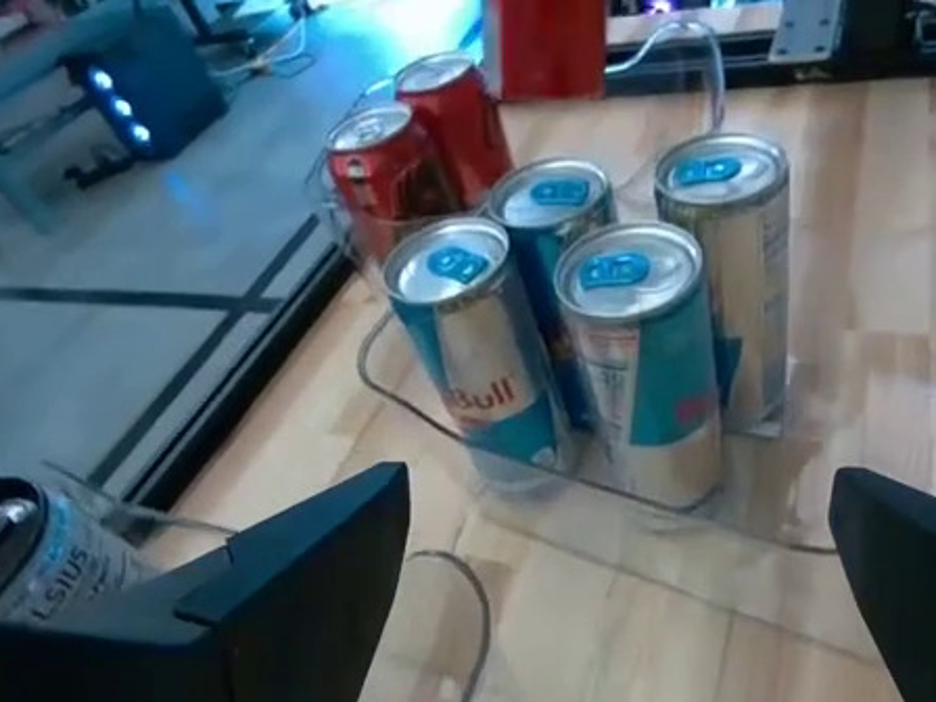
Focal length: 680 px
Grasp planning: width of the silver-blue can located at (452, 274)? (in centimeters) 4.8 centimeters.
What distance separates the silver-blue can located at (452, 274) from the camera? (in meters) 0.258 meters.
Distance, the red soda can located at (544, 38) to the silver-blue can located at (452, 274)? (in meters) 0.169 meters.
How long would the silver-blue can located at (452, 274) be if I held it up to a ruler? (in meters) 0.131 meters.
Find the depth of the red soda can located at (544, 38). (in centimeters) 35.0 centimeters.
